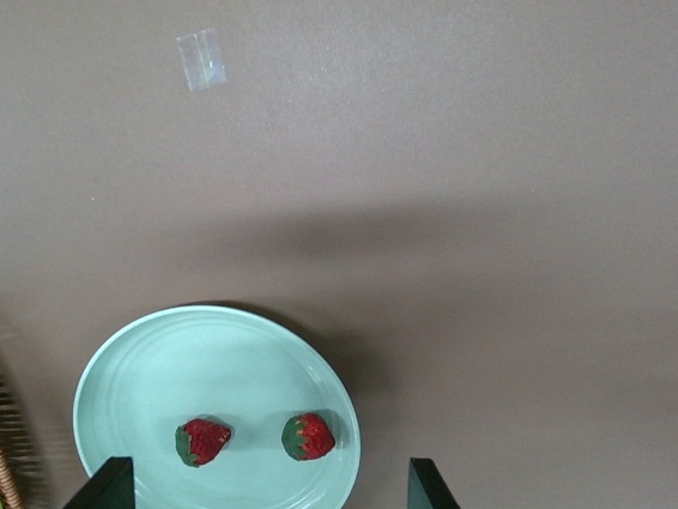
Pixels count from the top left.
**Question:** Which side of the fingers is the plate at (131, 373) on, and how far over?
**Answer:** Left: 11.0 cm.

**Question:** please estimate depth for the plate
**Answer:** 32.5 cm.

